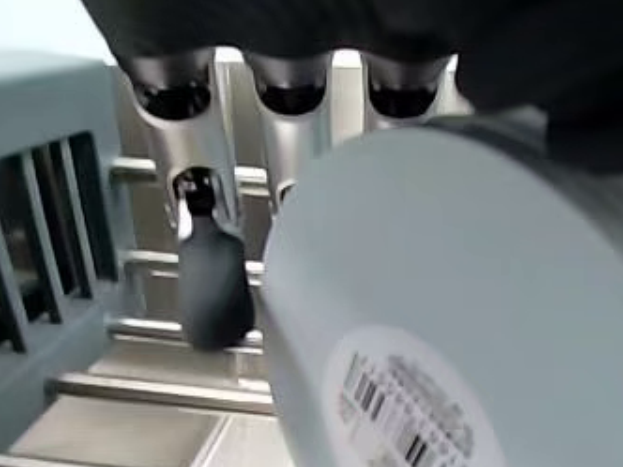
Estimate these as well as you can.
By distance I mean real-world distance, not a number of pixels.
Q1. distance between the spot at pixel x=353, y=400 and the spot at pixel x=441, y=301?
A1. 2.9 cm

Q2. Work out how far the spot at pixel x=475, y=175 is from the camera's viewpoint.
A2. 7.0 cm

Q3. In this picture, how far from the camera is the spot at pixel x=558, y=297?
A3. 6.2 cm

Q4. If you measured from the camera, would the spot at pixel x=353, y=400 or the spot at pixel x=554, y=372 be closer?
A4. the spot at pixel x=554, y=372

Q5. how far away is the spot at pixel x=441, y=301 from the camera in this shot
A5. 7.7 cm

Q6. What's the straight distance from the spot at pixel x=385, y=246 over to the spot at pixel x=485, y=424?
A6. 2.9 cm

